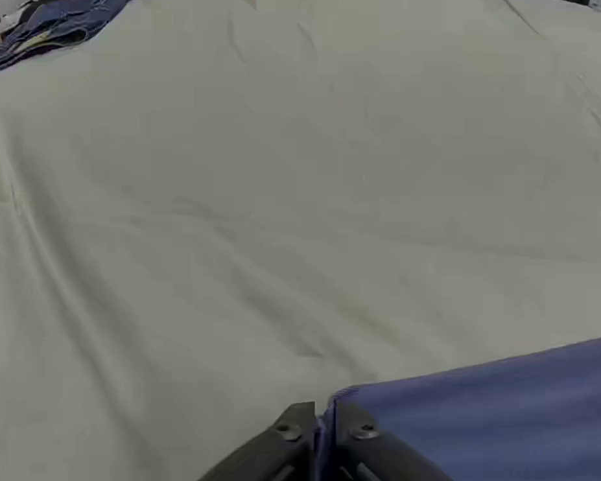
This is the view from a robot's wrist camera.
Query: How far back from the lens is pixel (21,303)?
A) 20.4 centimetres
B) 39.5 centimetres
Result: A) 20.4 centimetres
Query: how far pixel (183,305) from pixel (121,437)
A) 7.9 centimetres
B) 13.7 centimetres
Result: A) 7.9 centimetres
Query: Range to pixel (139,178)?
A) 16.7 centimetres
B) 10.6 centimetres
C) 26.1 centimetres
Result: C) 26.1 centimetres
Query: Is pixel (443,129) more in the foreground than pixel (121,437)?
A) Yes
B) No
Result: B) No
